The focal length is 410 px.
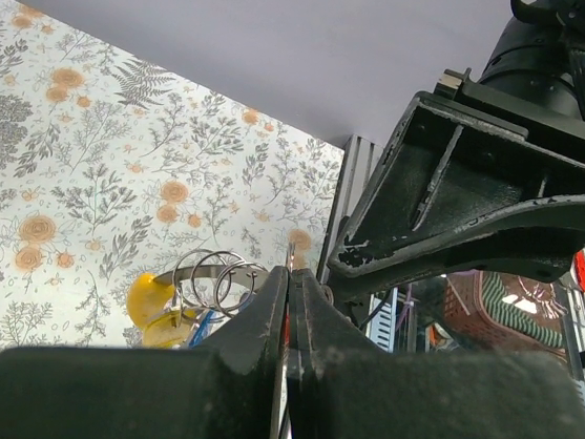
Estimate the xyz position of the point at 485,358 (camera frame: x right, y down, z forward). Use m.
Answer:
(0.016, 0.011, 0.033)

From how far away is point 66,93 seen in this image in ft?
2.091

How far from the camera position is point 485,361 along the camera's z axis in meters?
0.033

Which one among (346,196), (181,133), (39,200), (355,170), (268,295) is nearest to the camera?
(268,295)

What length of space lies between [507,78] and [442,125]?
6.2 cm

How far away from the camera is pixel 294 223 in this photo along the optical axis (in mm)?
658

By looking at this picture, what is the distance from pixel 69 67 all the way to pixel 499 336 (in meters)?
0.859

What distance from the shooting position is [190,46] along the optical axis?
752mm

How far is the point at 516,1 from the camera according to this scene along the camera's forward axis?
0.232 m

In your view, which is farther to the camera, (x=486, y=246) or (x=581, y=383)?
(x=581, y=383)

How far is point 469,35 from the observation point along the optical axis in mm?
633

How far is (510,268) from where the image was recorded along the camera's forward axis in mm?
203

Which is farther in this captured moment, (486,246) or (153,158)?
(153,158)

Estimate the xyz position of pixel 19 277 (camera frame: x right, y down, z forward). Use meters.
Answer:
(-0.319, 0.068, 0.474)

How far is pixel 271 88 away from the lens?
0.785 m

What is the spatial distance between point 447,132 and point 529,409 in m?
0.161

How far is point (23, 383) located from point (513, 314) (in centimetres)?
81.5

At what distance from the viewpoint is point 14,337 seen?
44.1cm

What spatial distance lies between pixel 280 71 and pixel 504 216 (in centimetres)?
66.1

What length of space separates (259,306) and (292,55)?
0.698 m

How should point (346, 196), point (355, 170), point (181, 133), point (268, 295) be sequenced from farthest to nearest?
point (355, 170), point (346, 196), point (181, 133), point (268, 295)

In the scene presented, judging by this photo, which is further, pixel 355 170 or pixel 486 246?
pixel 355 170

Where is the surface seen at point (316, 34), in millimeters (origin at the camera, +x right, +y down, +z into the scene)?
(41, -311, 685)
